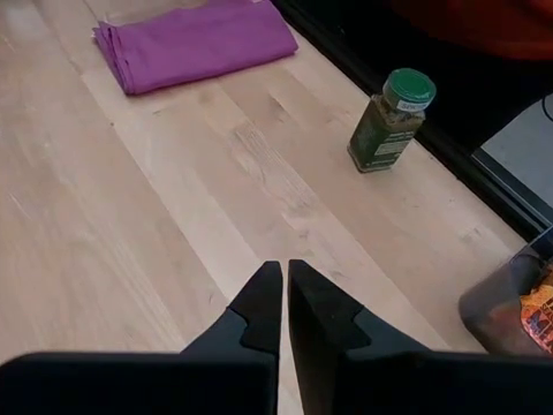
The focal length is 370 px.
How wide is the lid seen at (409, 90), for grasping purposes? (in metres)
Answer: 0.043 m.
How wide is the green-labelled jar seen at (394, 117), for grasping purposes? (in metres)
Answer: 0.053 m.
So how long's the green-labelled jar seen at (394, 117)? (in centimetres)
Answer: 11.1 cm.
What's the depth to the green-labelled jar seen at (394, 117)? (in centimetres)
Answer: 34.8 cm.
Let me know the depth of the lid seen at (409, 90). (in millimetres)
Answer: 332 mm.
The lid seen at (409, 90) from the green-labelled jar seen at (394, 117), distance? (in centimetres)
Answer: 2.6 cm.
